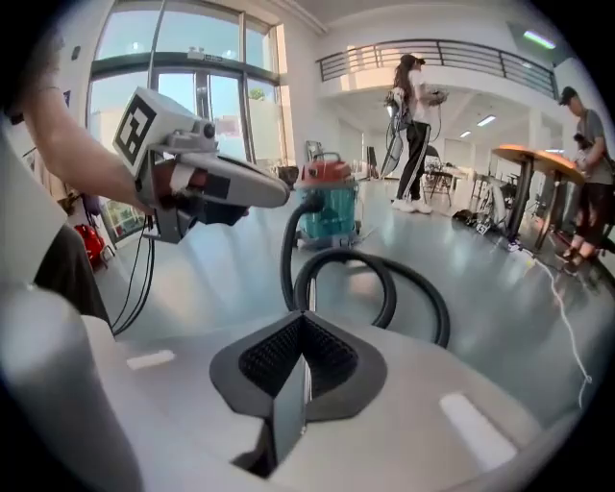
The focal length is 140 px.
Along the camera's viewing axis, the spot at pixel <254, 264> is 26.8 inches out.
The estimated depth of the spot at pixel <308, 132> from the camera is 121.9 inches.
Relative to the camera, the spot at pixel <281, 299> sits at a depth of 19.0 inches.
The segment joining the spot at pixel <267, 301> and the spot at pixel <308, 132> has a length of 153.4 inches.
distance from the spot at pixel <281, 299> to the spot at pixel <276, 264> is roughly 8.2 inches
